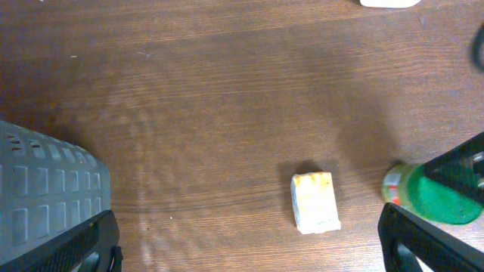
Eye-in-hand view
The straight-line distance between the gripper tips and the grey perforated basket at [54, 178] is two hundred thirty-five millimetres.
